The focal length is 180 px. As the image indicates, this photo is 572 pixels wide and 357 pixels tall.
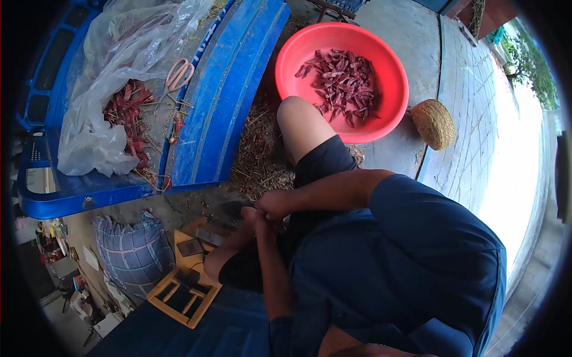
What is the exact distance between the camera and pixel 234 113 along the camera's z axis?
24.10 inches

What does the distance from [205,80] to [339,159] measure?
1.380 feet

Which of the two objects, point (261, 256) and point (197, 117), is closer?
point (197, 117)

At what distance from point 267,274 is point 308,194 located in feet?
0.837

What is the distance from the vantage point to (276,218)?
1.699 feet

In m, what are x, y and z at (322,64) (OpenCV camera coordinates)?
(0.179, -0.618, 0.862)

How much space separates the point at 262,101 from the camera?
0.914 metres

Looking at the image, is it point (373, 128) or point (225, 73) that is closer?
point (225, 73)

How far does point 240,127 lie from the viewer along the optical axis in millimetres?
663

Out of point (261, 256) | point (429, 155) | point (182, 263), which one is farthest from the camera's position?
point (429, 155)

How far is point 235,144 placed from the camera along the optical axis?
2.226ft

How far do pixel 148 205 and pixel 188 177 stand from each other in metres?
1.021

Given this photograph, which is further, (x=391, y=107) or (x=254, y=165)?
(x=254, y=165)

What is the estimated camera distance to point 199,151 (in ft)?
1.667

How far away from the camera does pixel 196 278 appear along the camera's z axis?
29.44 inches

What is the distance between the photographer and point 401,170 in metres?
0.936

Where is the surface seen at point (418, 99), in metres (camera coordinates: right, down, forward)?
(0.822, -0.499, 0.883)

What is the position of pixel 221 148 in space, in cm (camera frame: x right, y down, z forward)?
(-24.5, -10.0, 61.6)

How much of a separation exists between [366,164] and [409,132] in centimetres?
36.3

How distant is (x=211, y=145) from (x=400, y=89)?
2.879 ft

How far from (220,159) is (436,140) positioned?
1.021 meters

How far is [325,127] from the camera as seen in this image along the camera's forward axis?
0.459 meters

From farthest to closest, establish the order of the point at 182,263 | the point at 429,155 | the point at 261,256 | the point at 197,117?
the point at 429,155
the point at 182,263
the point at 261,256
the point at 197,117
